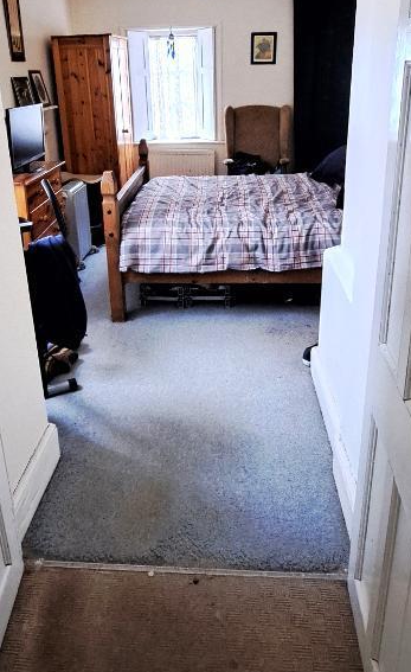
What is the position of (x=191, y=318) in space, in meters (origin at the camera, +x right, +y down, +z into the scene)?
(-0.10, -0.15, 3.40)

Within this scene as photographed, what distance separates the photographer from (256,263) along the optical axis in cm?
321

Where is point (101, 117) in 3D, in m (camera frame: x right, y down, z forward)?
(-1.03, -2.17, 4.51)

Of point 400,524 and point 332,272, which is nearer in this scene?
point 400,524

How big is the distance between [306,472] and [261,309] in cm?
146

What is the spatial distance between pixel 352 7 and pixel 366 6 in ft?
14.4

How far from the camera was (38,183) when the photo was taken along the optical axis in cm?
338

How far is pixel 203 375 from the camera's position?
283cm

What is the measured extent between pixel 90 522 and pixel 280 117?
500 centimetres

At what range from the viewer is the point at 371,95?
157 centimetres

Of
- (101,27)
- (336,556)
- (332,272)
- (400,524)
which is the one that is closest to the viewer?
(400,524)

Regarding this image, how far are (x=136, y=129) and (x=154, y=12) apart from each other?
1.36m

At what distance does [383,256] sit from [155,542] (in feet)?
4.28

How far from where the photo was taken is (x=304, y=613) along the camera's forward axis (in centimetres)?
174

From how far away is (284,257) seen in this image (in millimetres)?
3187

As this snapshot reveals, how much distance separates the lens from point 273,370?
2865 mm

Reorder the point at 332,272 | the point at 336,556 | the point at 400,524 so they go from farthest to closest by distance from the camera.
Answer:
1. the point at 332,272
2. the point at 336,556
3. the point at 400,524

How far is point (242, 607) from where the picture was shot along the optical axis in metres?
1.75

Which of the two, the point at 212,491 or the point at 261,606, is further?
the point at 212,491

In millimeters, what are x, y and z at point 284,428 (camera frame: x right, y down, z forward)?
(357, 396, 2471)

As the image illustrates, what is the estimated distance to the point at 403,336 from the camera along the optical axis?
111 cm

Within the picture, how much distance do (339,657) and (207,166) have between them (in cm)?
514

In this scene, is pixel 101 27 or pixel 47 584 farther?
pixel 101 27
